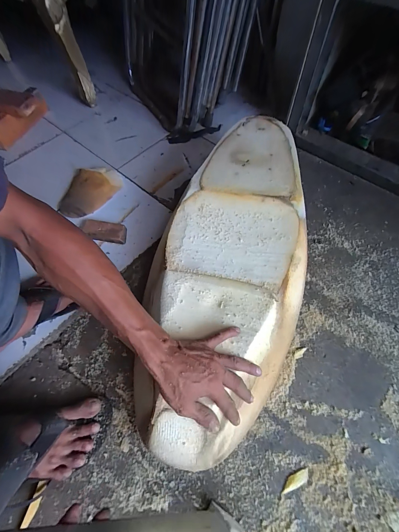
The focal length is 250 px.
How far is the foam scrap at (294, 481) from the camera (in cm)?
43.5
